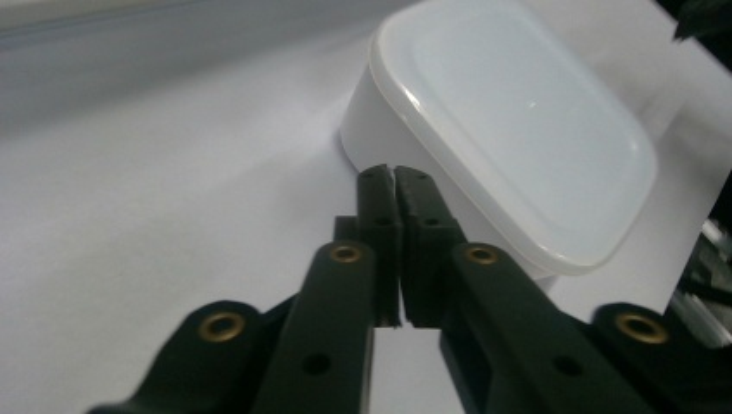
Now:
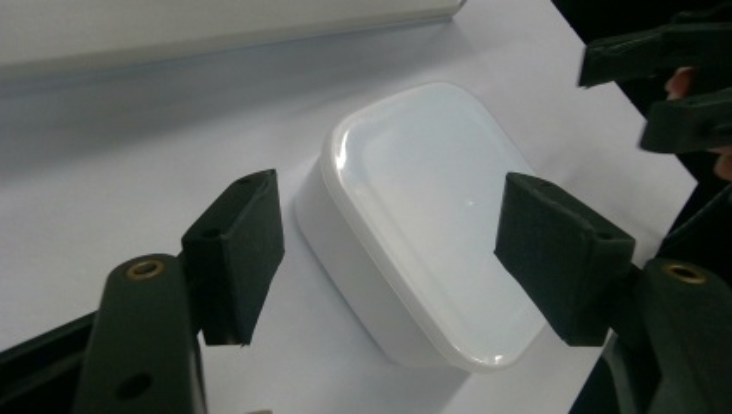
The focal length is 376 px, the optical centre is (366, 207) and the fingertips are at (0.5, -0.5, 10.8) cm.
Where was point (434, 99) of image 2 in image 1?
[478, 3]
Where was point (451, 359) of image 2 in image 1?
[541, 264]
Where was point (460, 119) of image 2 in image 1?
[507, 23]
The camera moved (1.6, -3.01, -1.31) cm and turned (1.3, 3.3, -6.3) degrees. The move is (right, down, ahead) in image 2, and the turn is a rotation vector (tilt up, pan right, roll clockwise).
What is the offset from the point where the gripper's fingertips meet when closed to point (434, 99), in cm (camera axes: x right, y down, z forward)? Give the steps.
Match in image 1: (478, 3)
Lens distortion: small
Without the rotation = (478, 3) rotated by (-1.3, -3.3, 6.3) degrees = (474, 29)
Shift in y = 29 - 99 = -70 px
Pixels from centre = 29 - 207 = -178 px
Depth = (focal length · move down - pixels from centre · move ahead) / shift = (376 · (-3.01) - (-178) · (-1.31)) / (-70) = (-1131.76 - 233.18) / (-70) = -1364.94 / (-70) = 19.5 cm
Right of the camera = (x - centre x) · depth / focal length = (434 - 366) · 19.5 / 376 = 3.5 cm
Down from the camera = (y - centre y) · depth / focal length = (99 - 207) · 19.5 / 376 = -5.6 cm
Offset = (right, down, depth) - fingertips = (3.5, -5.6, 19.5) - (0.5, -0.5, 10.8) = (3.0, -5.1, 8.7) cm
Between the fingers? no
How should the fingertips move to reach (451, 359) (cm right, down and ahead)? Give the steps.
Match in image 1: (541, 264)
Lens distortion: small
Without the rotation = (541, 264) rotated by (-1.3, -3.3, 6.3) degrees = (508, 289)
Shift in y = 289 - 359 = -70 px
Pixels from centre = 289 - 207 = 82 px
Depth = (focal length · move down - pixels from centre · move ahead) / shift = (376 · (-3.01) - 82 · (-1.31)) / (-70) = (-1131.76 - (-107.42)) / (-70) = -1024.34 / (-70) = 14.6 cm
Right of the camera = (x - centre x) · depth / focal length = (451 - 366) · 14.6 / 376 = 3.3 cm
Down from the camera = (y - centre y) · depth / focal length = (359 - 207) · 14.6 / 376 = 5.9 cm
Offset = (right, down, depth) - fingertips = (3.3, 5.9, 14.6) - (0.5, -0.5, 10.8) = (2.8, 6.4, 3.8) cm
Between the fingers? no
